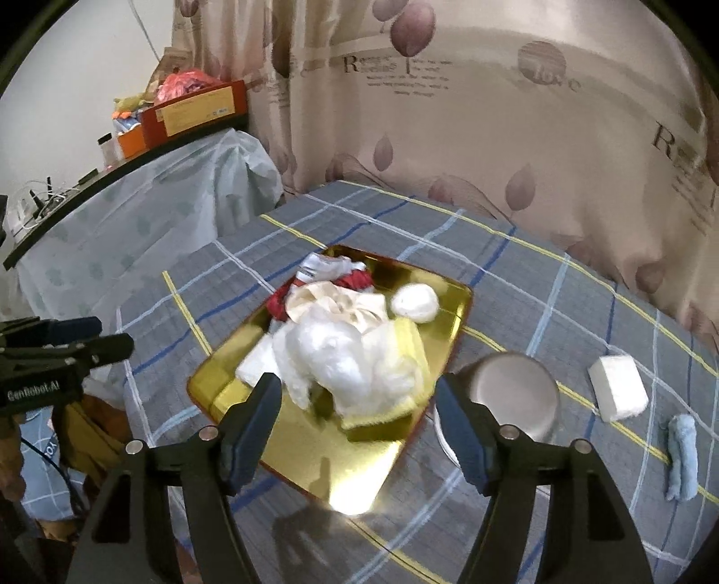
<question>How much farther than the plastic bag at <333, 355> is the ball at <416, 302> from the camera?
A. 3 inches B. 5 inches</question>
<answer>B</answer>
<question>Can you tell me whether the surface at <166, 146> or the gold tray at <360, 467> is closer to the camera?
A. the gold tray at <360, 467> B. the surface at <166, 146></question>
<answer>A</answer>
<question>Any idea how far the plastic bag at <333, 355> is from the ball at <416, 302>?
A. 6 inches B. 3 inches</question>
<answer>A</answer>
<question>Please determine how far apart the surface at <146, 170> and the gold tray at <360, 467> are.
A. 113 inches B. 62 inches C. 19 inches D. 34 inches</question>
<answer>D</answer>
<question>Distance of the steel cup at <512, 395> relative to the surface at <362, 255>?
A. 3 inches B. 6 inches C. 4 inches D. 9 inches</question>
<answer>D</answer>
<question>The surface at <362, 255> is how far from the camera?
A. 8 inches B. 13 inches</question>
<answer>B</answer>
